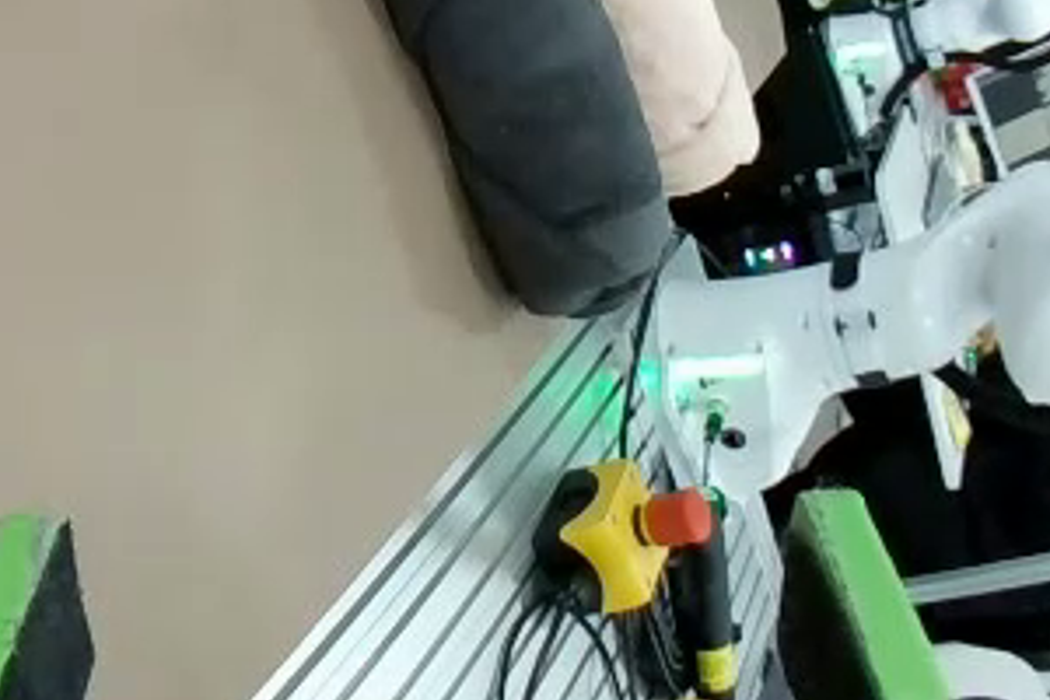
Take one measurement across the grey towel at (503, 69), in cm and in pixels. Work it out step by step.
Real size ≈ 7.8 cm
Edge pixels: (431, 99), (609, 27)
Size in the image = √((609 - 431)² + (99 - 27)²) = 192 px
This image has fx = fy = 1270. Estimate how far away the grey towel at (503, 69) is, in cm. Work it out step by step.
Depth = focal length · real size / size in the image = 1270 · 7.8 / 192 = 51.6 cm
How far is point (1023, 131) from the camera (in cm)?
317.5
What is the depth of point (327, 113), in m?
0.454
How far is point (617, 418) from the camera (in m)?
0.964
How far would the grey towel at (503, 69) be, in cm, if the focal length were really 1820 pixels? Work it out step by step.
Depth = focal length · real size / size in the image = 1820 · 7.8 / 192 = 73.9 cm
